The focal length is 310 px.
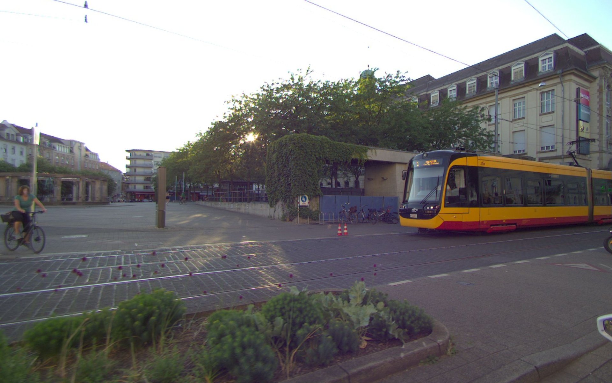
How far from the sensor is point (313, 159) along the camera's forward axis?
18.8m

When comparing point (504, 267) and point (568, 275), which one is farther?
point (504, 267)

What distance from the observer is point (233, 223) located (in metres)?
16.3

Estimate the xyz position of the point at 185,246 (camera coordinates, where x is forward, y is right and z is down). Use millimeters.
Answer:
(9246, -3603, 1497)

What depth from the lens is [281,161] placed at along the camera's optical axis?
62.6 feet

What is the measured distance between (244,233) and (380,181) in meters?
13.8

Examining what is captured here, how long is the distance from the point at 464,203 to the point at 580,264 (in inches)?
216

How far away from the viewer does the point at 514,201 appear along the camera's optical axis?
46.0ft

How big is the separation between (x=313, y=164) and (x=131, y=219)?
10760 millimetres

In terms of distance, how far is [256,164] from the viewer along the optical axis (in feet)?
91.8

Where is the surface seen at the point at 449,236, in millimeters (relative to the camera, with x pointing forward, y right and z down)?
(12390, 5587, 1606)

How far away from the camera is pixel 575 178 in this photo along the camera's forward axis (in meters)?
17.5

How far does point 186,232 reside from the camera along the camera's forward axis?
516 inches

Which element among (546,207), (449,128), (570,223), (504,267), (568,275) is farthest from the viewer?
(449,128)

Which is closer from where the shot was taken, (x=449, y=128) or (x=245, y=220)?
(x=245, y=220)

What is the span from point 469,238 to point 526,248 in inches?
81.8

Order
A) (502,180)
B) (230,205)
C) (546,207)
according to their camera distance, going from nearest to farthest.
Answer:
(502,180)
(546,207)
(230,205)

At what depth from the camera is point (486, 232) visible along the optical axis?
1363 cm

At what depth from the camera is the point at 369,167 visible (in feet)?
81.8

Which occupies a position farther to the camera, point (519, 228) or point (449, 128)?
point (449, 128)

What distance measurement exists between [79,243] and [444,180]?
539 inches

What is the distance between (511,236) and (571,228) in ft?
22.0

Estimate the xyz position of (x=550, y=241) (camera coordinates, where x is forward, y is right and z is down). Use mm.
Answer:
(10987, 8461, 1604)
